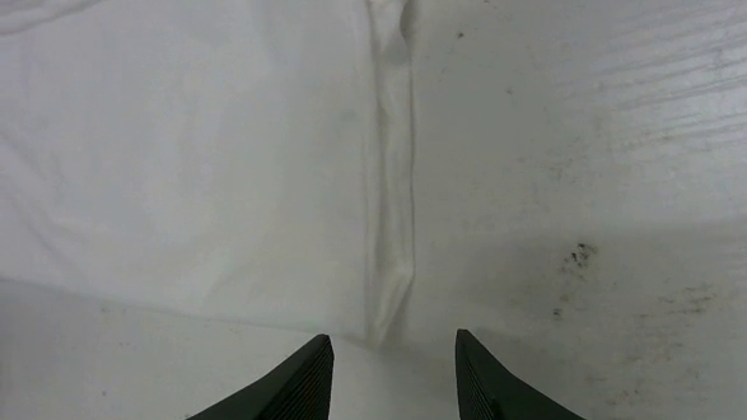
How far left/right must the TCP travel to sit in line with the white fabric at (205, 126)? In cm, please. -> left by 8.0
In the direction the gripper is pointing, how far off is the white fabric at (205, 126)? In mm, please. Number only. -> 102
